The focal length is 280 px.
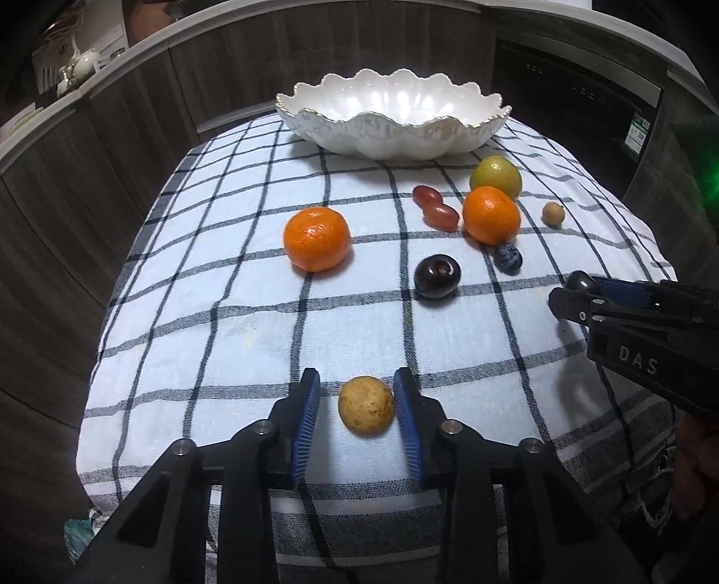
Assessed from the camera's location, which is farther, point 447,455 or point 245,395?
point 245,395

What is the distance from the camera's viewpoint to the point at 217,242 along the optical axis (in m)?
0.21

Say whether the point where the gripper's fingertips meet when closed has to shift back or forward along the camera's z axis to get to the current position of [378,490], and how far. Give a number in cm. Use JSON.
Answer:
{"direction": "back", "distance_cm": 2.6}

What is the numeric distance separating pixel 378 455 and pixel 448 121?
0.24 metres

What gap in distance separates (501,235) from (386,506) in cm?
17.5

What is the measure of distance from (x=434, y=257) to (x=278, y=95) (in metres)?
0.29

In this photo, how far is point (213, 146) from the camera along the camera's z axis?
13.28 inches

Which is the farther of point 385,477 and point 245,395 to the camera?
point 245,395

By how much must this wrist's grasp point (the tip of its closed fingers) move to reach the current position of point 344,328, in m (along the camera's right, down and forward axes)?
(-0.006, -0.022, 0.024)

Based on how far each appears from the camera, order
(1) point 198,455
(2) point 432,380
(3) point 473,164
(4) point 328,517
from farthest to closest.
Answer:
(3) point 473,164 > (2) point 432,380 > (4) point 328,517 > (1) point 198,455

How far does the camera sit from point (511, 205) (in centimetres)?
16.3

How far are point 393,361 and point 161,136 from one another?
3.256 feet

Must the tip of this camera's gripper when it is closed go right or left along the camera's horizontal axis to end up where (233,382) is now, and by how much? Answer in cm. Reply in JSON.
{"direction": "left", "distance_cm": 6.8}

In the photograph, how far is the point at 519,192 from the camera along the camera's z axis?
18.5 cm

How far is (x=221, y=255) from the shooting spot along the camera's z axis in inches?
7.79

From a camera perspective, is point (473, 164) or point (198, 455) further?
point (473, 164)

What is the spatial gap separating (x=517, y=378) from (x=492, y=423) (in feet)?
0.10

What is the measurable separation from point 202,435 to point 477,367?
15.4 cm

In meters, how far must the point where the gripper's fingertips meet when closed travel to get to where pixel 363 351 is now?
0.02

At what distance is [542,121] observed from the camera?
0.49m

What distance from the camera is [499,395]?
0.12 m

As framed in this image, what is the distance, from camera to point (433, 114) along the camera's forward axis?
321mm

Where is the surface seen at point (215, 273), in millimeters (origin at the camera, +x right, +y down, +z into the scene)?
(-105, -24, 187)

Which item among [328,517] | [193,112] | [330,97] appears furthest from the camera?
[193,112]

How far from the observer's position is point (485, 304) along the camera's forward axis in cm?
15.6

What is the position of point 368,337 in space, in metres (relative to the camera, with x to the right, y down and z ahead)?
(0.007, 0.017, 0.151)

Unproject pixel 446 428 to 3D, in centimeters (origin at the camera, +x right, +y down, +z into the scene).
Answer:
(2.8, 3.8, 7.7)
